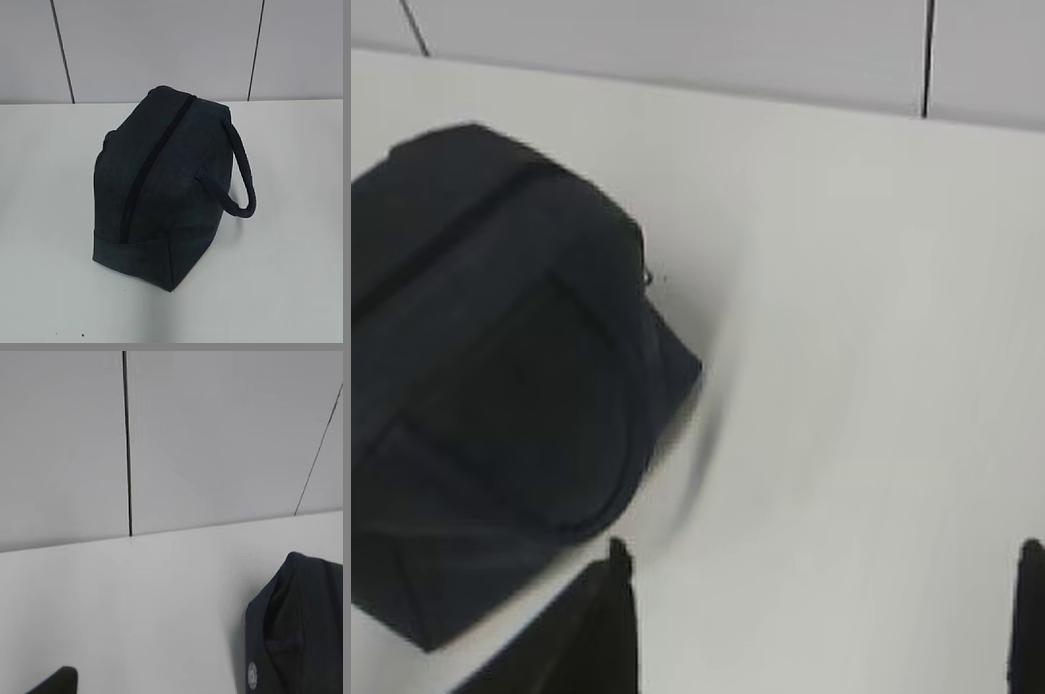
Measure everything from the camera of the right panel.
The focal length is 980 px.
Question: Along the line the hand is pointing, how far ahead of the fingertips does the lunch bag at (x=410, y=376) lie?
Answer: 28.7cm

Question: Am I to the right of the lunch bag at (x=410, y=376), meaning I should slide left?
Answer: yes

